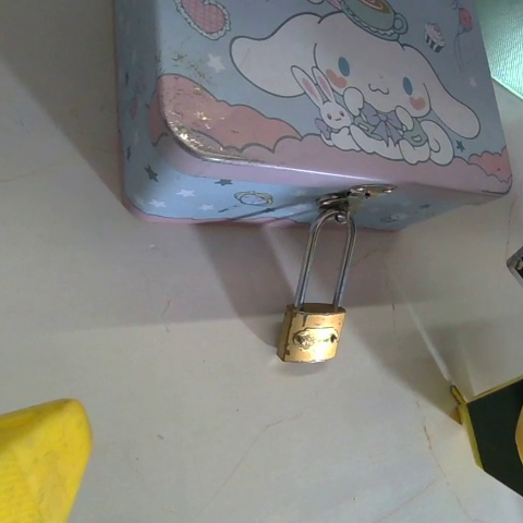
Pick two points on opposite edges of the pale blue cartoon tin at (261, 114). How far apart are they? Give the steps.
True size: about 18.1 cm
Endpoints: (119, 114), (497, 114)
Apparent size = 497 - 119 = 378 px
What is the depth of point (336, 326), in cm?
20.4
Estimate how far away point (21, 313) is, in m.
0.155
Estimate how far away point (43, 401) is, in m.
0.153
